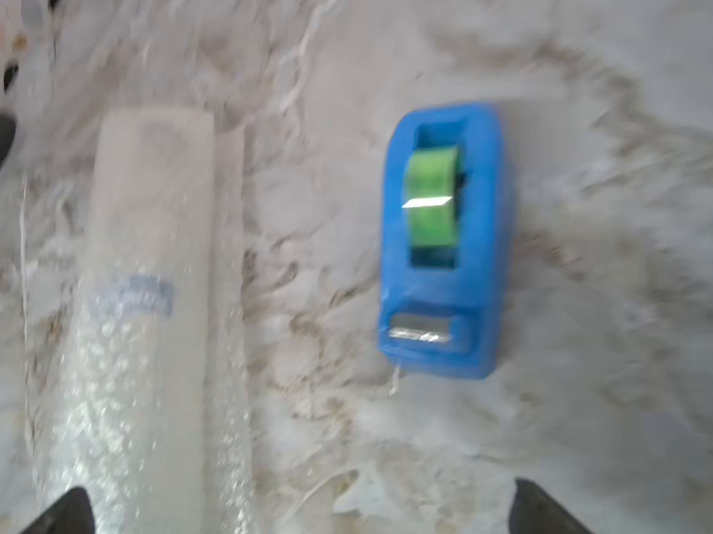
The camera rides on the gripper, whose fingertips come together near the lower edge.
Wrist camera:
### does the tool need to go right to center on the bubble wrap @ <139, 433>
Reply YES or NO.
NO

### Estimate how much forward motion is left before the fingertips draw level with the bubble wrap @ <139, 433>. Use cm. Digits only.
9.3

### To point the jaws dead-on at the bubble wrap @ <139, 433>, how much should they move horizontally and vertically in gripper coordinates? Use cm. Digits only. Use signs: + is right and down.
(-8.1, 7.9)

